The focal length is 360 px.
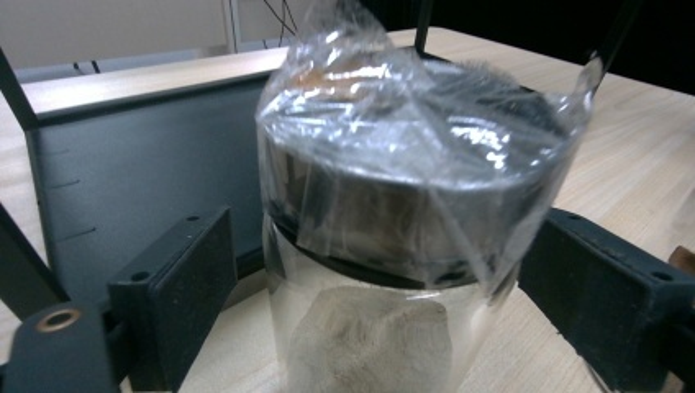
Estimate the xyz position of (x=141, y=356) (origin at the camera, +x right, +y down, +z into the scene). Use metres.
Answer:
(-0.035, 0.028, 0.061)

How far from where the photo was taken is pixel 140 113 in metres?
0.26

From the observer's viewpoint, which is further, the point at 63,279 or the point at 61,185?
the point at 61,185

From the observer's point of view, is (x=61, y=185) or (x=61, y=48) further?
(x=61, y=48)

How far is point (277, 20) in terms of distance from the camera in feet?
5.20

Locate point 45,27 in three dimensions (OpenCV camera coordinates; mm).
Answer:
(-1008, -567, 1183)

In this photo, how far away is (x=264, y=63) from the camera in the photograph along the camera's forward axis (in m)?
0.41

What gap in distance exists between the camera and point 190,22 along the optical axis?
4.667ft

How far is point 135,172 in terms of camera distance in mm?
204

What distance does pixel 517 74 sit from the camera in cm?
43.5

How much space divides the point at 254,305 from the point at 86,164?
0.469 ft

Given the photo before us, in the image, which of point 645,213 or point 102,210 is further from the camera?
point 645,213

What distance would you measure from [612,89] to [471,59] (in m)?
0.17

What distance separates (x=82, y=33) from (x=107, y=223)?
1482 millimetres

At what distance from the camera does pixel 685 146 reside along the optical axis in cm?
30.2

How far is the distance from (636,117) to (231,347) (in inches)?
16.48

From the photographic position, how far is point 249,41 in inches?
62.12

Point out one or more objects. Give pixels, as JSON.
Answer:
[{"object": "glass jar", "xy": [394, 271]}]
